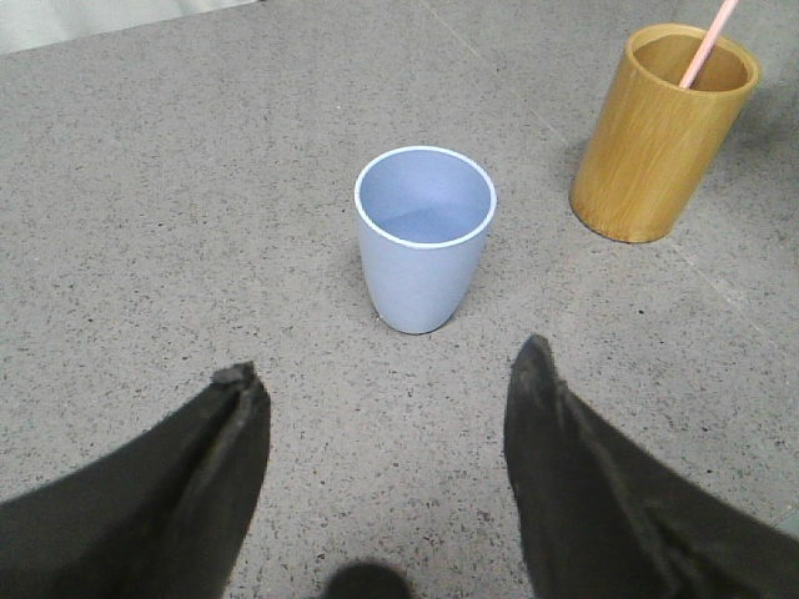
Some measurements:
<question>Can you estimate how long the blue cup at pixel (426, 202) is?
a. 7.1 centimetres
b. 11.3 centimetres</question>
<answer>b</answer>
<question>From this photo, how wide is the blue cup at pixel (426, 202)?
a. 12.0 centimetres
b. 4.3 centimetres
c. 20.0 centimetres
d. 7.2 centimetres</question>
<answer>d</answer>
